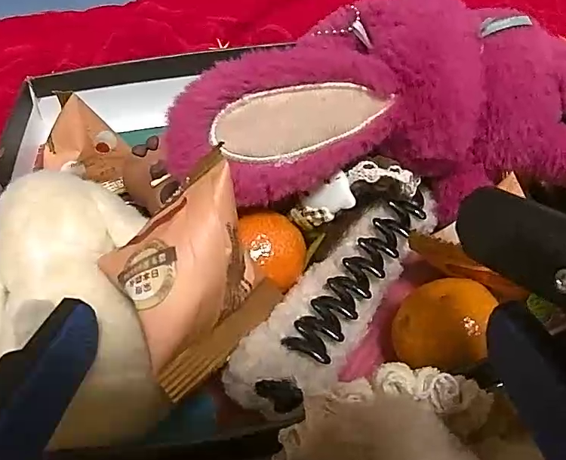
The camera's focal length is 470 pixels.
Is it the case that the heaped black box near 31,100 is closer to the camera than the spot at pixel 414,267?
No

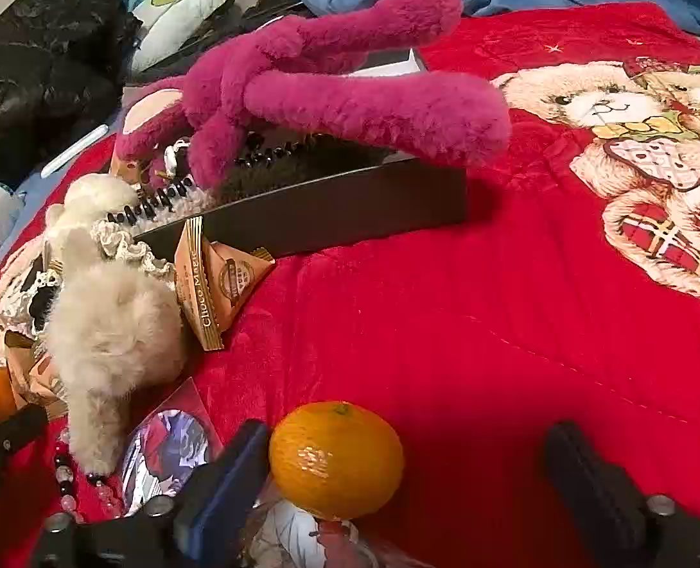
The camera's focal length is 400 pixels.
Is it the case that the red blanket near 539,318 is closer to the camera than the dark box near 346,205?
Yes

